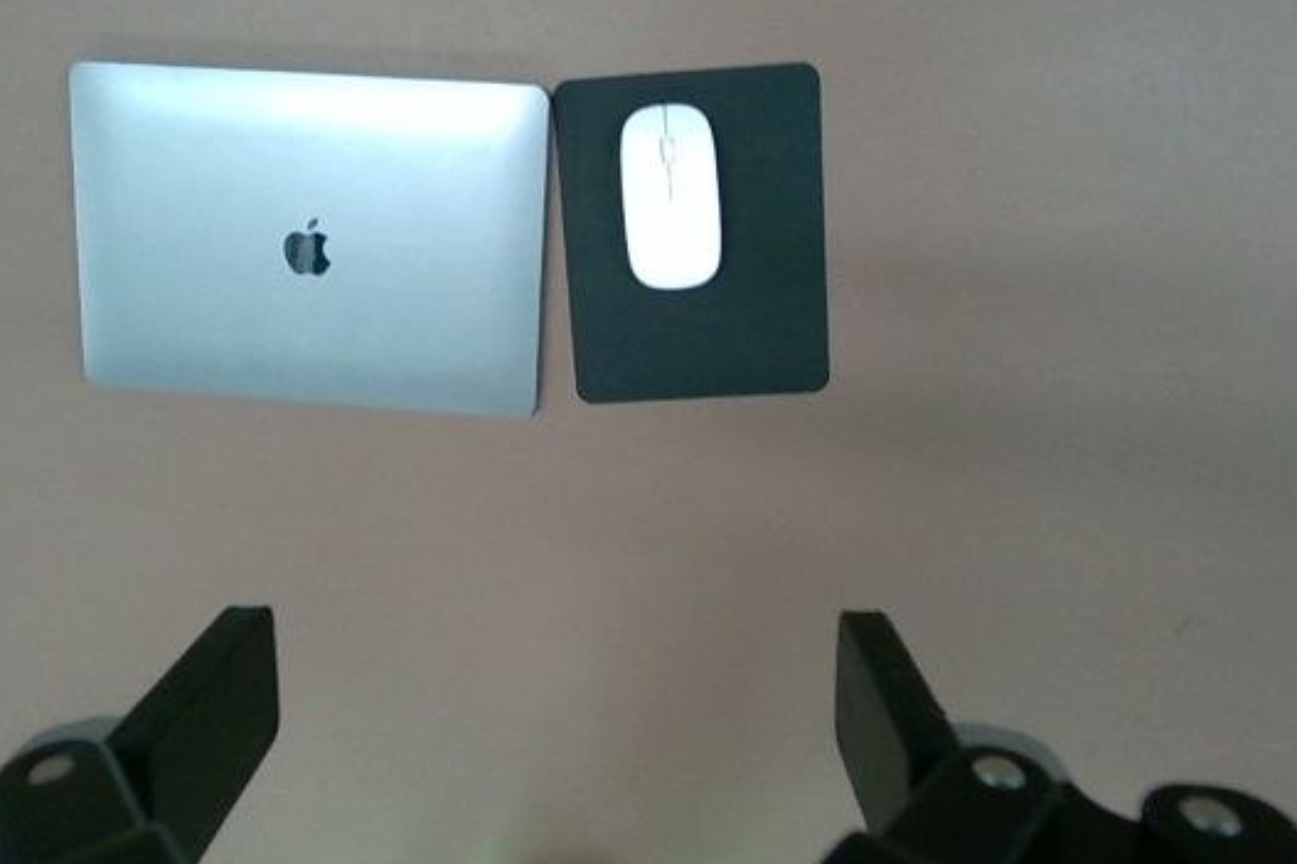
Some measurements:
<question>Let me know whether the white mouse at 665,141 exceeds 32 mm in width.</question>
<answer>yep</answer>
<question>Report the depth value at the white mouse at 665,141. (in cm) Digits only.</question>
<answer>57.8</answer>
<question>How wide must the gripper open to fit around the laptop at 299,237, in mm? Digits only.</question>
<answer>208</answer>
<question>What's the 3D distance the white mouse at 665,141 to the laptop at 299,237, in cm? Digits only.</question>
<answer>24.0</answer>
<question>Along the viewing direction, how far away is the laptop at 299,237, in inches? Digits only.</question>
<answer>23.9</answer>
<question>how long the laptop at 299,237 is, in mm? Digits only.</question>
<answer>303</answer>
